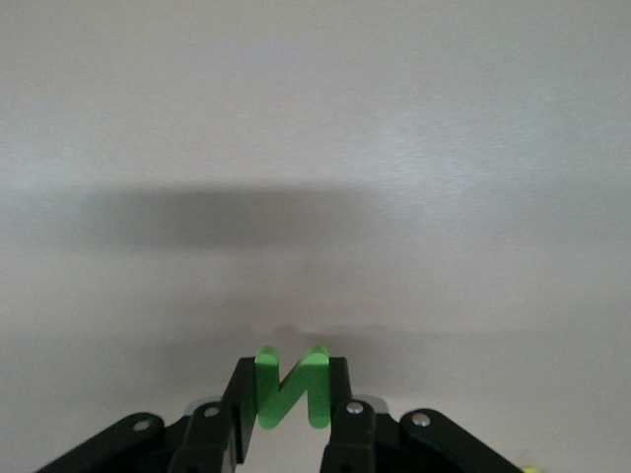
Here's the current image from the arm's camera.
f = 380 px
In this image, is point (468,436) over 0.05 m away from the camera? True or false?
true

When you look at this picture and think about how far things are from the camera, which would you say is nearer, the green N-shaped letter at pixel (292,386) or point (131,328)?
the green N-shaped letter at pixel (292,386)

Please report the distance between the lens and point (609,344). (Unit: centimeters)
approx. 18 cm

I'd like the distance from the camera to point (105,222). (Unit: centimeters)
approx. 18 cm

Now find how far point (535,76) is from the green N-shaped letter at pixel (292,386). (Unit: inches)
approx. 7 in

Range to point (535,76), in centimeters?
approx. 17 cm

